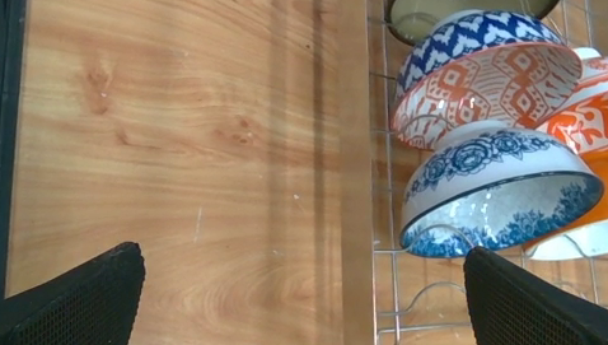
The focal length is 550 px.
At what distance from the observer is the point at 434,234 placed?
0.364m

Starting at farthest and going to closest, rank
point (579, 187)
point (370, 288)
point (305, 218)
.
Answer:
1. point (305, 218)
2. point (579, 187)
3. point (370, 288)

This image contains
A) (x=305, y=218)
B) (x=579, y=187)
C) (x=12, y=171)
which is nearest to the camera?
(x=12, y=171)

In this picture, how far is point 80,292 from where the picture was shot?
10.7 centimetres

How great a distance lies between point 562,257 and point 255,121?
26.5 centimetres

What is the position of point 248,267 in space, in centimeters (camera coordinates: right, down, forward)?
(-3.4, 5.9, 33.7)

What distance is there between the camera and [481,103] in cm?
39.4

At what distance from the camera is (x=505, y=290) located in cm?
11.6

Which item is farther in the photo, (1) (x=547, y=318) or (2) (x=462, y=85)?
(2) (x=462, y=85)

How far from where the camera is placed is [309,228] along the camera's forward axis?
0.365 meters

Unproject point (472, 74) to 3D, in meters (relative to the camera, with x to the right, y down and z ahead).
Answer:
(0.118, -0.069, 0.387)

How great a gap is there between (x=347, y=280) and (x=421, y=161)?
150 millimetres

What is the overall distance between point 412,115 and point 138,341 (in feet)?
0.740

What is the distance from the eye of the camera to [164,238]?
0.314 meters

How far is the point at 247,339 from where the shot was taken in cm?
32.7

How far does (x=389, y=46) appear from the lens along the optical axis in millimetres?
397

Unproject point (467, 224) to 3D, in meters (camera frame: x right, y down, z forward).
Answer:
(0.111, 0.036, 0.374)

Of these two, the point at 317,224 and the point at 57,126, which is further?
the point at 317,224

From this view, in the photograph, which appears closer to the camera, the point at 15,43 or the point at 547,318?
the point at 547,318

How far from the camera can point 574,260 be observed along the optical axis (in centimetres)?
50.0

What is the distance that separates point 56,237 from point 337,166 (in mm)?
188

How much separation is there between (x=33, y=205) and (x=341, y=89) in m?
0.187

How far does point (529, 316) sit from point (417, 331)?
0.305 metres
